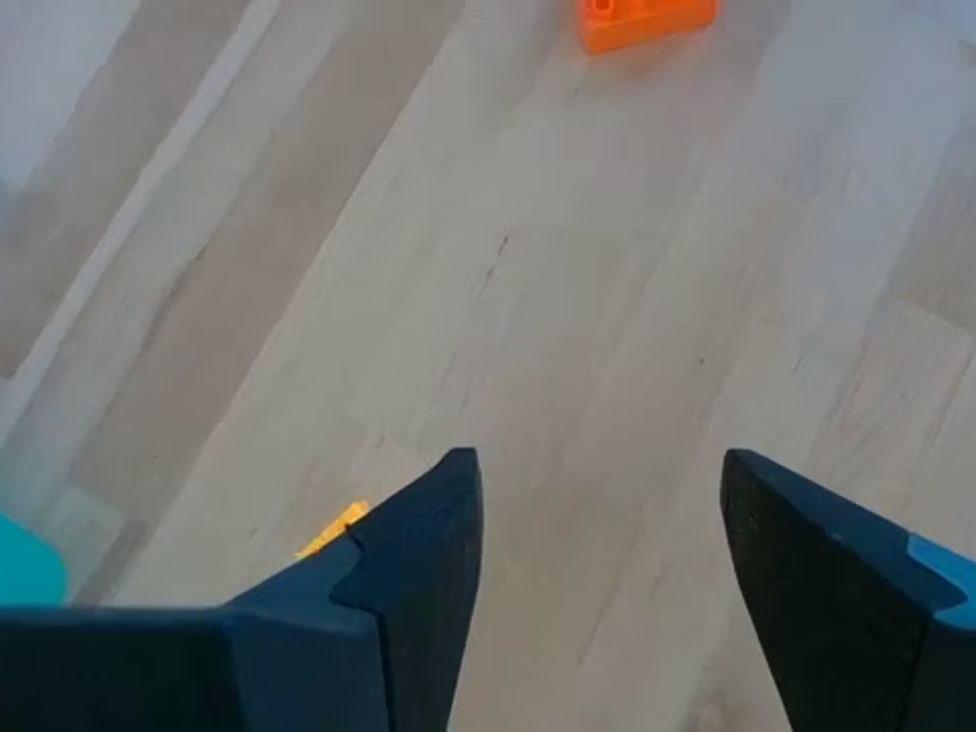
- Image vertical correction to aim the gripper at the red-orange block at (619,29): up
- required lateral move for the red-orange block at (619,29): right
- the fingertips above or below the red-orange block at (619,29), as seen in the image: below
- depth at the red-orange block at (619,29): 12.0 inches
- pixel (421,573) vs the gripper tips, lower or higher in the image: lower
